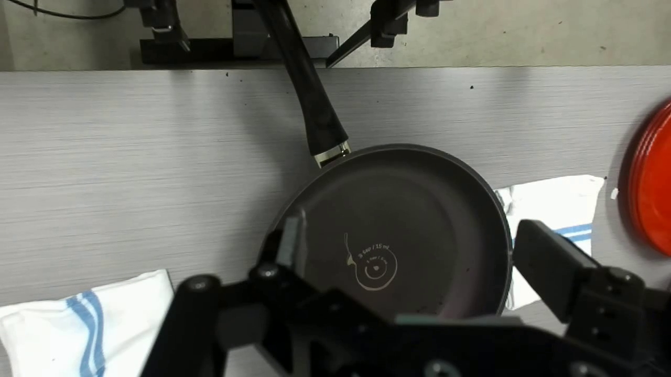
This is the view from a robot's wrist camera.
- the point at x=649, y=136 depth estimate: 537 mm
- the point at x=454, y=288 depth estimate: 492 mm
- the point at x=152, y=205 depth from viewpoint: 411 mm
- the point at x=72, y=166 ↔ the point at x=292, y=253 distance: 365 mm
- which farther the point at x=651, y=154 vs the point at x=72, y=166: the point at x=651, y=154
